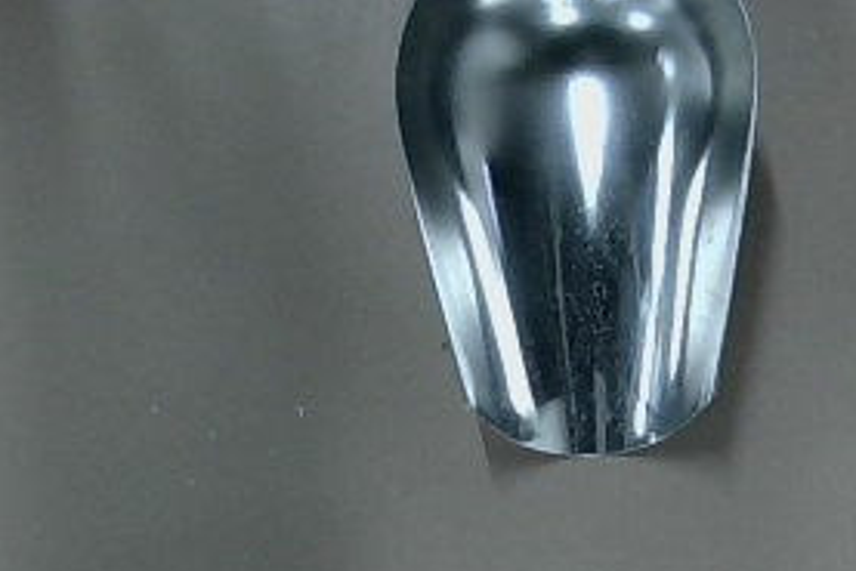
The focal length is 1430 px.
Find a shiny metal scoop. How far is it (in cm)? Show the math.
Position in the image: (573, 47)
Edges: (397, 77), (752, 77)
Apparent span = 752 − 397 = 355 px
Real span ≈ 9.5 cm
Depth = focal length × real span / apparent span = 1430 × 9.5 / 355 = 38.3 cm
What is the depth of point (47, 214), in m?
0.43
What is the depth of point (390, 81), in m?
0.42
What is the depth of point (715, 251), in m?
0.38
